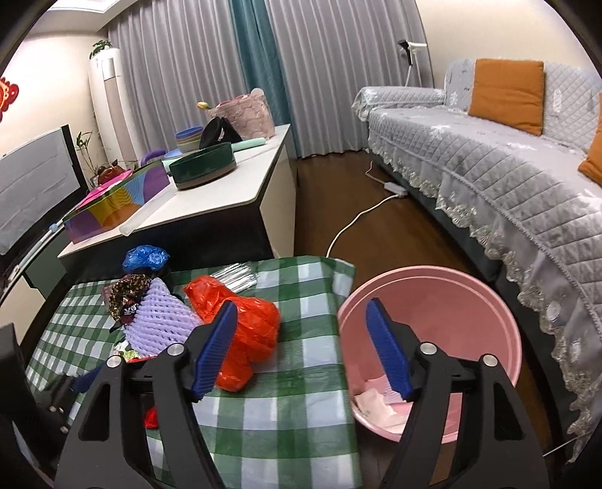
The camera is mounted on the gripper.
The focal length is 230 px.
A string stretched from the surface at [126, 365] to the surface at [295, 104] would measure 214cm.
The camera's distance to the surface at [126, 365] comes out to 6cm.
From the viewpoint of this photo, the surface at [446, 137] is 56cm away.
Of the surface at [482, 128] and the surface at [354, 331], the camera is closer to the surface at [354, 331].
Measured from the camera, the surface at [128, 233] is 29cm away.
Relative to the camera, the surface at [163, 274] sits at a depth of 30cm.
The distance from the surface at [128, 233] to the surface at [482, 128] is 103cm.
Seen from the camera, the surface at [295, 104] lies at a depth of 176cm.
